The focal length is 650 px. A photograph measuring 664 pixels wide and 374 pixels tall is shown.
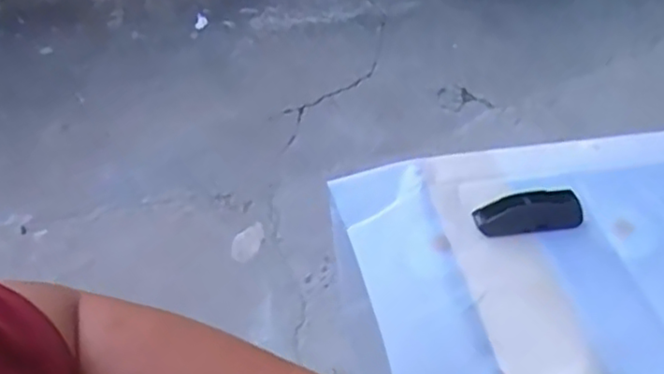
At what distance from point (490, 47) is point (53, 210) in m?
0.902

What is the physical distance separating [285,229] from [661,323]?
2.311ft

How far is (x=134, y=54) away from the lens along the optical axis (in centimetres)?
132.1

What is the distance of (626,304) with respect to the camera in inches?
16.44

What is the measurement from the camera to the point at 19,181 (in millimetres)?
1091

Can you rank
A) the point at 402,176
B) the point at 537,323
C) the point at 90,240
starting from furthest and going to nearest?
the point at 90,240, the point at 402,176, the point at 537,323

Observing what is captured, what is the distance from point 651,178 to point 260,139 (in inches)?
30.87

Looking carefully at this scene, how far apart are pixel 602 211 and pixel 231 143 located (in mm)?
804

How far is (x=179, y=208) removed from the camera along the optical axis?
109.1cm

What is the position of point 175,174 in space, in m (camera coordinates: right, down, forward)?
(-0.269, -0.022, 1.125)

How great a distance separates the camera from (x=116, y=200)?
3.544 ft

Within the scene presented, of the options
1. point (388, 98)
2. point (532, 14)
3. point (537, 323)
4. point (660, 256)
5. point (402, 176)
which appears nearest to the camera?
point (537, 323)

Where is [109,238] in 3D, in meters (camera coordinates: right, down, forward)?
(-0.352, 0.082, 1.038)

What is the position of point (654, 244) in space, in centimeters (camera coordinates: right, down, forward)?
(22.3, 4.0, 45.3)

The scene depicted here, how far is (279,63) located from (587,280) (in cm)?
100.0

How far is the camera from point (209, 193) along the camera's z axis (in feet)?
3.611

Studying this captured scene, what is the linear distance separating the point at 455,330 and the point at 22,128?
980mm

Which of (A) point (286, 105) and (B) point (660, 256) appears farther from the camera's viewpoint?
(A) point (286, 105)

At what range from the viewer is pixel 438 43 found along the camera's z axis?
136.6 cm

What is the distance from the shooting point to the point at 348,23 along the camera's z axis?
1429 millimetres

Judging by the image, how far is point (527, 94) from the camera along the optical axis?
128.6 centimetres

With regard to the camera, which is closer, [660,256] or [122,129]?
[660,256]

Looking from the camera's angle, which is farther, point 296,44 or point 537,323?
point 296,44
